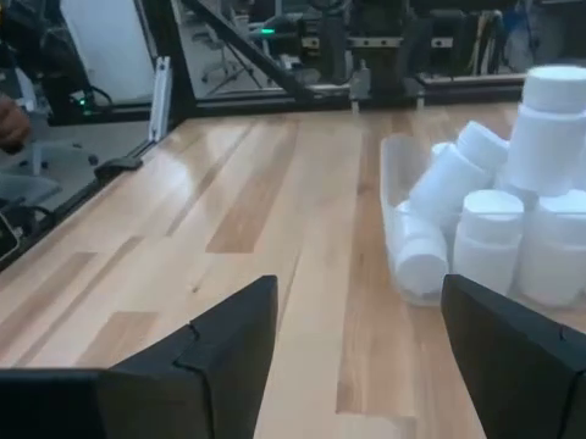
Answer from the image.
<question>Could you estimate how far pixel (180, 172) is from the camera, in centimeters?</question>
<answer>53.1</answer>
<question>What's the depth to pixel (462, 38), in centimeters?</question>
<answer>41.1</answer>
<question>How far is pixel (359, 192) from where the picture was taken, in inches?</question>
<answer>16.8</answer>
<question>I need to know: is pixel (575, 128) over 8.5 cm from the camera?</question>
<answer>yep</answer>
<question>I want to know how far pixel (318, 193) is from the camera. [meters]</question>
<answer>0.435</answer>
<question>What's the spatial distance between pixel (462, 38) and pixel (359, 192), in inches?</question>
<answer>7.8</answer>
